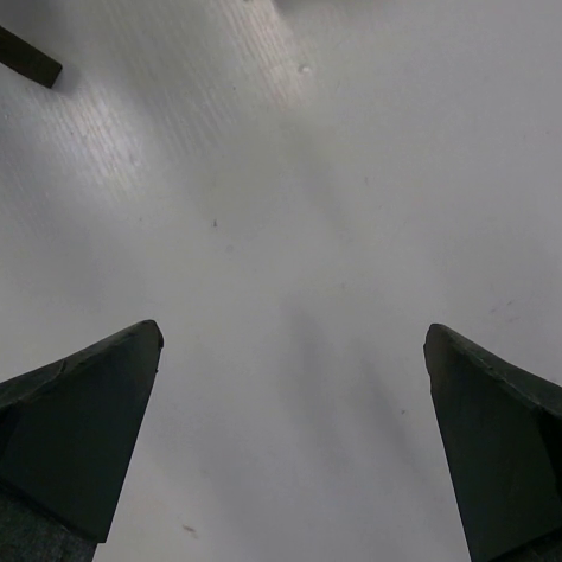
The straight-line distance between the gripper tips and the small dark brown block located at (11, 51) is 19.6 cm.
